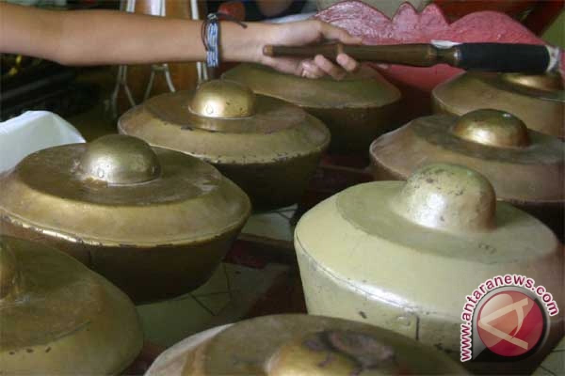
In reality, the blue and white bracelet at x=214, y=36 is six centimetres wide.
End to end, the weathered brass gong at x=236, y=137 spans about twenty centimetres.
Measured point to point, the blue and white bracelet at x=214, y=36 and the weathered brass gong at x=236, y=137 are twenty-five centimetres apart.
